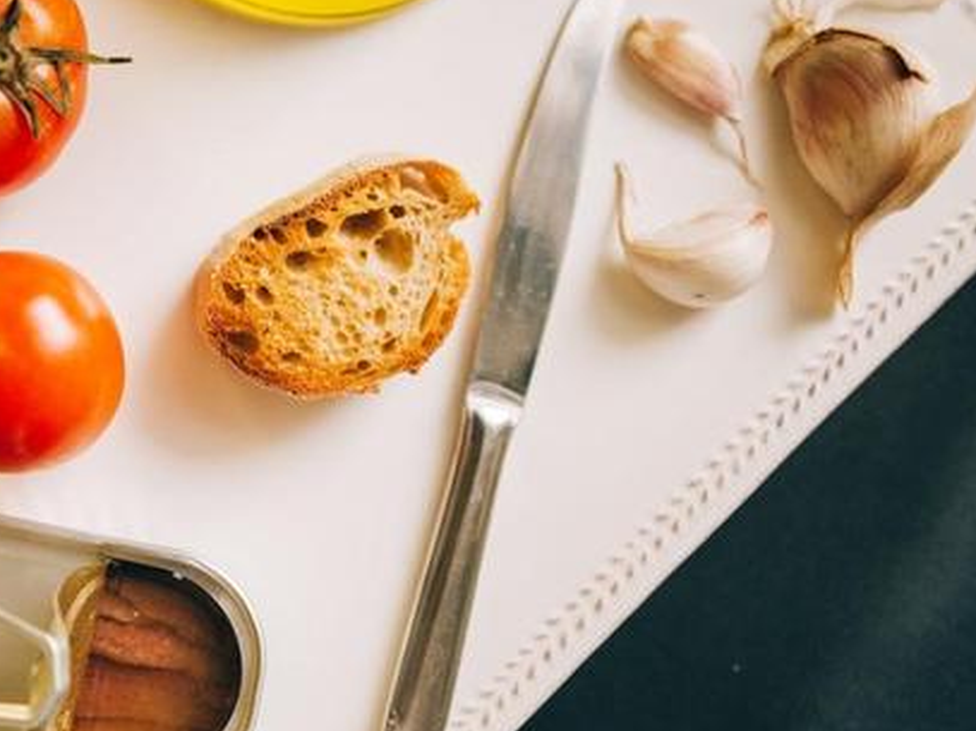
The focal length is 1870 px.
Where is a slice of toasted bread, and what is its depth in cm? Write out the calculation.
Pixel: (341, 279)
Opposite edges: (219, 351), (476, 200)
Size in the image = √((476 − 219)² + (351 − 200)²) = 298 px
Physical size ≈ 6.6 cm
Distance = focal length × physical size / size in the image = 1870 × 6.6 / 298 = 41.4 cm
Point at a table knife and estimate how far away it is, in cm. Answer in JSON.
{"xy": [504, 367], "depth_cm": 42.9}
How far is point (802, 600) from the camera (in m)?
0.558
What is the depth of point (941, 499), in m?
0.559
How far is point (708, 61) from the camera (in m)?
0.428
